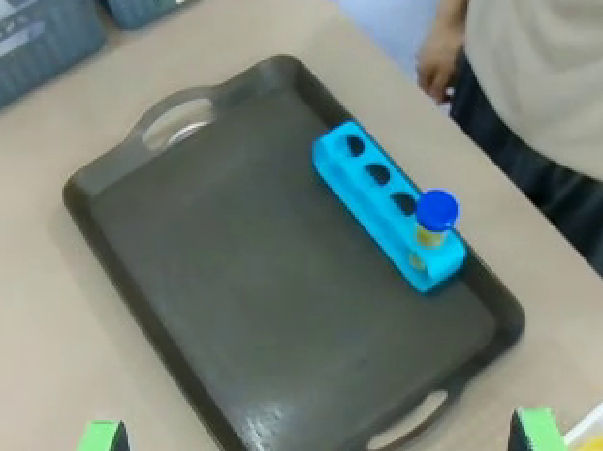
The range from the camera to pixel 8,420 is 60.6cm.
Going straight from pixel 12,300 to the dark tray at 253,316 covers 24.4cm.
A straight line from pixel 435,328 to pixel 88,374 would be 32.2cm long.
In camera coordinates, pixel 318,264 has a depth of 65.8cm.
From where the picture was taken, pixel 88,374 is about 62.4cm away.
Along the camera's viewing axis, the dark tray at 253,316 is 63.8cm out.
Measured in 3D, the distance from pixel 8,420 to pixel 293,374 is 27.3cm.
